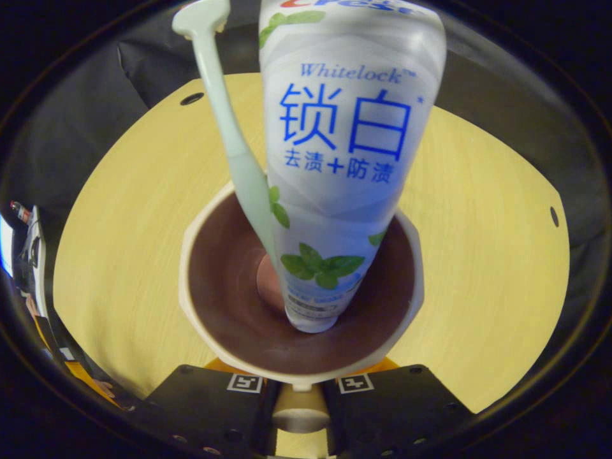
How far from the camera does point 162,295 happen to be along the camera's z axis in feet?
0.560

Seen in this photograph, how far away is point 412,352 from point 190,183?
0.328 m

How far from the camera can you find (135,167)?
24.3 centimetres

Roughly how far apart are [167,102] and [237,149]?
50.5 centimetres

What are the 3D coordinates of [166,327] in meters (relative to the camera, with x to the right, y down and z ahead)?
(-0.149, 0.118, 0.157)

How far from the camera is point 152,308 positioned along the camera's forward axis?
16.5cm

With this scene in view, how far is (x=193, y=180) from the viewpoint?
22.3cm

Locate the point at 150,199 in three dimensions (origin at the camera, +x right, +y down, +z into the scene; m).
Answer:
(-0.209, -0.048, 0.216)

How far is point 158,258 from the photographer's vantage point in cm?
18.6

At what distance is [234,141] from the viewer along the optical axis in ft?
0.203

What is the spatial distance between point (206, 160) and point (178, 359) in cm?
27.5

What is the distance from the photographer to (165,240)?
0.194 metres

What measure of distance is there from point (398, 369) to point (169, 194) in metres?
0.290

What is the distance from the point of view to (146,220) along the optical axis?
0.204m

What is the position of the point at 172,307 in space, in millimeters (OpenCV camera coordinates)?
(-140, 92, 166)

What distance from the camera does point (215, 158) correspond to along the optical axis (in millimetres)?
235
